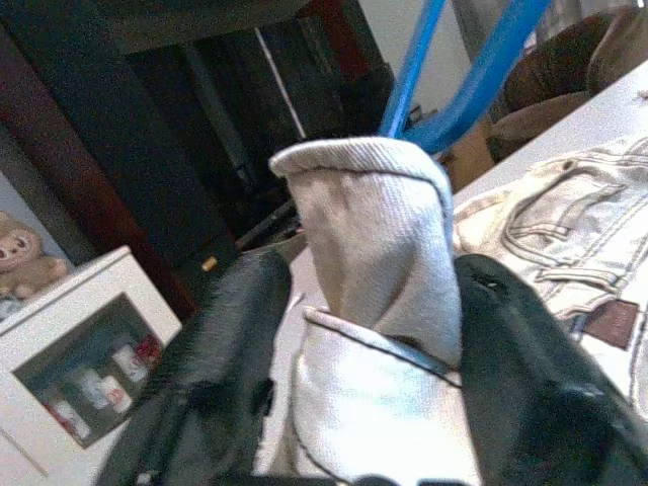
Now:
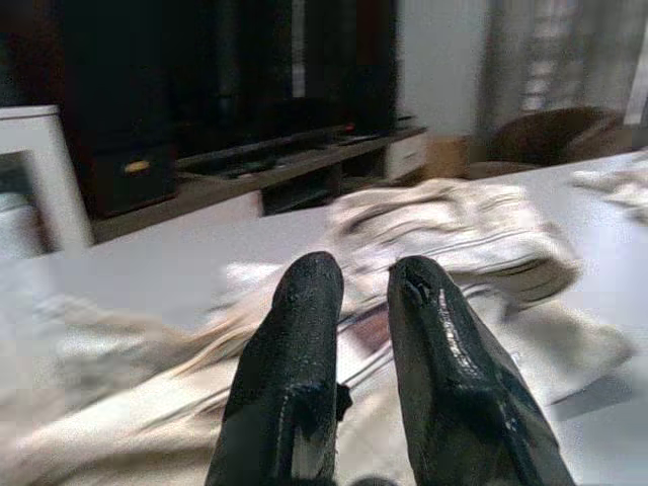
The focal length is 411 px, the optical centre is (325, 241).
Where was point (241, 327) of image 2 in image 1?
hidden
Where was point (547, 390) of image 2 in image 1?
out of view
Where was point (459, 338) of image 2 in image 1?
on the gripper
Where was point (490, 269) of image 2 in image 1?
out of view
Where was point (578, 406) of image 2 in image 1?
out of view
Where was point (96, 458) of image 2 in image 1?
out of view
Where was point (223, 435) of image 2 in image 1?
on the gripper
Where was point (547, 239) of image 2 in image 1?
out of view
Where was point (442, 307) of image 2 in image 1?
on the gripper
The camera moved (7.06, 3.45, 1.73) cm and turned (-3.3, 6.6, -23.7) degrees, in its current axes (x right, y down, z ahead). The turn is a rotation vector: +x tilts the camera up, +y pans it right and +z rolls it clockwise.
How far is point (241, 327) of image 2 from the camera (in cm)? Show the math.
Same point in image 1: hidden, so can't triangulate
Depth by eye ≈ 23.4 cm
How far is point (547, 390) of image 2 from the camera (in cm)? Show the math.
Same point in image 1: out of view, so can't triangulate
Depth by eye ≈ 25.9 cm
